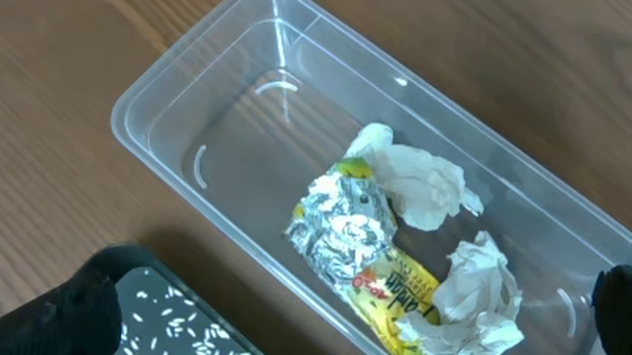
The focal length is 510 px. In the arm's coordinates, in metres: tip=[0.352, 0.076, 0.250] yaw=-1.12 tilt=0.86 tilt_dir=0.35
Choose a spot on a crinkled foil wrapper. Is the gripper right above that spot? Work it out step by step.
Crinkled foil wrapper: at (341, 230)
Spot straight below the gripper: (301, 320)
Gap right in the image ≈ 0.020 m
Gap up in the image ≈ 0.051 m
Image right, in the arm's axes = (cos(yaw), sin(yaw)) = (cos(-1.12), sin(-1.12)) = (0.436, -0.900)
Image up, in the arm's axes = (-sin(yaw), cos(yaw)) = (0.900, 0.436)
Move = gap right × image right + gap up × image up = 0.020 × (0.436, -0.900) + 0.051 × (0.900, 0.436) = (0.055, 0.004) m
Goal = tip + move = (0.352, 0.076) + (0.055, 0.004) = (0.407, 0.080) m
Distance to move = √(0.055² + 0.004²) = 0.055 m
Lined up (within 0.02 m)? 0.055 ≥ 0.02, so no
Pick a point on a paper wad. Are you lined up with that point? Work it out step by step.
Paper wad: at (478, 297)
Spot straight below the gripper: (301, 320)
Gap right in the image ≈ 0.108 m
Gap up in the image ≈ 0.014 m
Image right, in the arm's axes = (cos(yaw), sin(yaw)) = (cos(-1.12), sin(-1.12)) = (0.436, -0.900)
Image up, in the arm's axes = (-sin(yaw), cos(yaw)) = (0.900, 0.436)
Move = gap right × image right + gap up × image up = 0.108 × (0.436, -0.900) + 0.014 × (0.900, 0.436) = (0.060, -0.091) m
Goal = tip + move = (0.352, 0.076) + (0.060, -0.091) = (0.412, -0.015) m
Distance to move = √(0.060² + (-0.091)²) = 0.109 m
Lined up (within 0.02 m)? 0.109 ≥ 0.02, so no
